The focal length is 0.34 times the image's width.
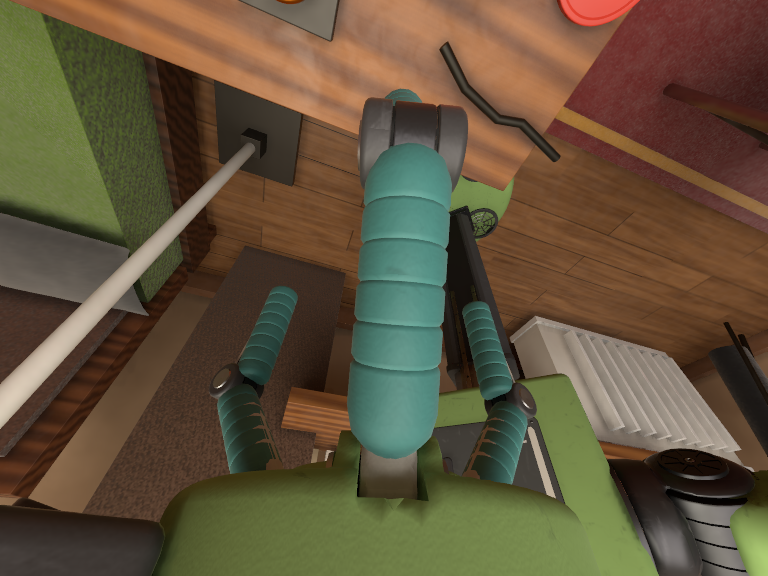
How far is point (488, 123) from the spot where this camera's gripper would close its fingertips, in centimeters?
36.2

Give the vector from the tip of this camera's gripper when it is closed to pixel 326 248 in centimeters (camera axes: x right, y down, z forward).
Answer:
(-31.0, -19.9, 140.7)

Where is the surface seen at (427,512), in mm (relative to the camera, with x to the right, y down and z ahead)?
(5, 26, 34)

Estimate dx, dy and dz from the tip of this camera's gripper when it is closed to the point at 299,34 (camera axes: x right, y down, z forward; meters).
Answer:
(-0.098, -0.279, 0.199)

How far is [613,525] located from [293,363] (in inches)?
43.17

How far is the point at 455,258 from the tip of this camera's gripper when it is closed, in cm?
82.6

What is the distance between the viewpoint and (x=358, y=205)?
4.421 ft

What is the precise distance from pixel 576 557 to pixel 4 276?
1.376 m

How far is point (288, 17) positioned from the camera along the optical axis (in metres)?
0.311

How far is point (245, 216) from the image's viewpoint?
141.0 cm

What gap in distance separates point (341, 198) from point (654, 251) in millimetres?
1625

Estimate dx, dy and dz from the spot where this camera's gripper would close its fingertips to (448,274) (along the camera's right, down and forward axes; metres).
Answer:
(0.199, -0.028, 0.757)

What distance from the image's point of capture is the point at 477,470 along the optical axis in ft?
0.283

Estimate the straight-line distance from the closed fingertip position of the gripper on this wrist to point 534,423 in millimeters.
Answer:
367

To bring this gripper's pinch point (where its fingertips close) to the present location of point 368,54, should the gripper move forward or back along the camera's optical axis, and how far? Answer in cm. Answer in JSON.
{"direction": "forward", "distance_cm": 21.0}

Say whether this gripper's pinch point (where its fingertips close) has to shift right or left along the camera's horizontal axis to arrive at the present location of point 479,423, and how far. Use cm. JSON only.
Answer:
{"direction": "right", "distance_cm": 13.4}

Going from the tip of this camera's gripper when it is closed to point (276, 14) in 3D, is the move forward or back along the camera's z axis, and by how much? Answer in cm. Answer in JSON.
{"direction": "forward", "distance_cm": 17.9}

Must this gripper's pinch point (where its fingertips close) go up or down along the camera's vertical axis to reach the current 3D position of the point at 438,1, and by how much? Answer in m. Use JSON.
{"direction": "up", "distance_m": 0.294}

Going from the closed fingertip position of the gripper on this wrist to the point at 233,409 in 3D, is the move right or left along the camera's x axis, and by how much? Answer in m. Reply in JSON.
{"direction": "left", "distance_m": 0.053}

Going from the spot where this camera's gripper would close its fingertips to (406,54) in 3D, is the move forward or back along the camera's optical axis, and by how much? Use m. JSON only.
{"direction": "forward", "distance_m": 0.209}
